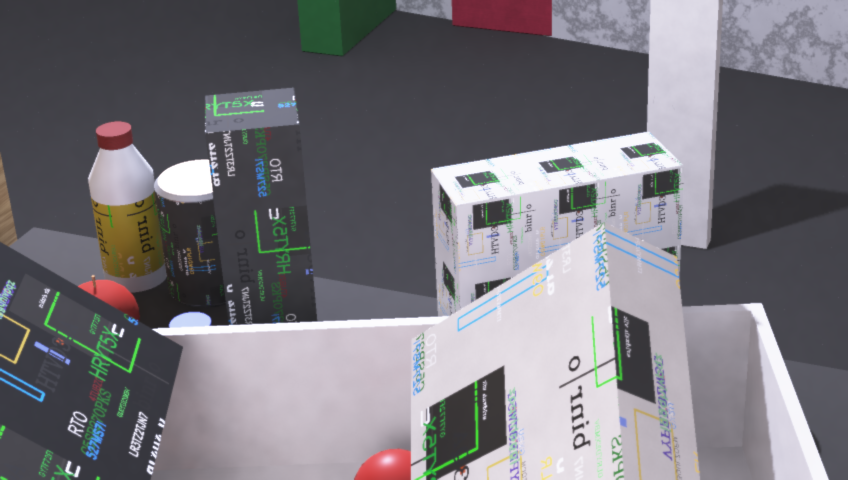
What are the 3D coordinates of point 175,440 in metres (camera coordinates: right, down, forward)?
(-0.181, 0.146, 1.135)

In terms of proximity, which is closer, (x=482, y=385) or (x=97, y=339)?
(x=482, y=385)

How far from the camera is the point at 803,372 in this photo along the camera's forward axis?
122.7 cm

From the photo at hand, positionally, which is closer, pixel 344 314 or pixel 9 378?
pixel 9 378

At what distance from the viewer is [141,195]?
1344mm

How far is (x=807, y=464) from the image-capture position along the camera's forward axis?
3.061ft

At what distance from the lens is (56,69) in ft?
13.577

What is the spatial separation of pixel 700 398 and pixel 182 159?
103.64 inches

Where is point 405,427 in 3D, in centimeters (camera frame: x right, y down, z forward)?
(-1.3, 13.6, 113.2)

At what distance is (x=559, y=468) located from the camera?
77.9cm

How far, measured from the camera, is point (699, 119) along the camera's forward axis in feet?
9.899

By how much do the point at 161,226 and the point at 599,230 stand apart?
60.1 cm

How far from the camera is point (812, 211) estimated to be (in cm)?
327.0

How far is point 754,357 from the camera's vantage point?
1082 millimetres

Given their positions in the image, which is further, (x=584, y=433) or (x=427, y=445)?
(x=427, y=445)

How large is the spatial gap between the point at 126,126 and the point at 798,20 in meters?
2.755

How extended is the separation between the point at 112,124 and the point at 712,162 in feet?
6.294

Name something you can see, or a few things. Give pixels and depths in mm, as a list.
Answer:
- box (260, 206): 1190 mm
- can (190, 234): 1313 mm
